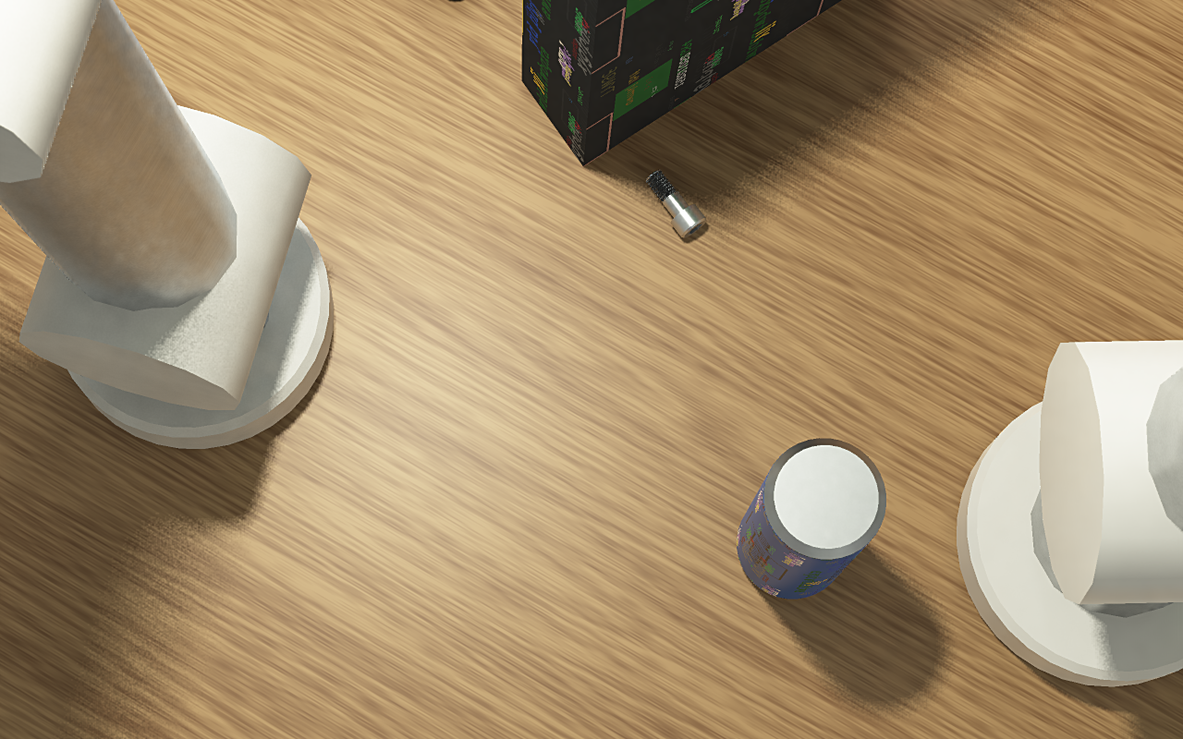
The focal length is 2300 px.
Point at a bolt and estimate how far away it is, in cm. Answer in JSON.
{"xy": [676, 205], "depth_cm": 114.1}
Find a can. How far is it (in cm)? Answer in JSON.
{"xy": [811, 517], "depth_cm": 98.3}
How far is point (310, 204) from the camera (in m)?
1.148
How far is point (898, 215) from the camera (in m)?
1.157
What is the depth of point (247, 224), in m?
0.998
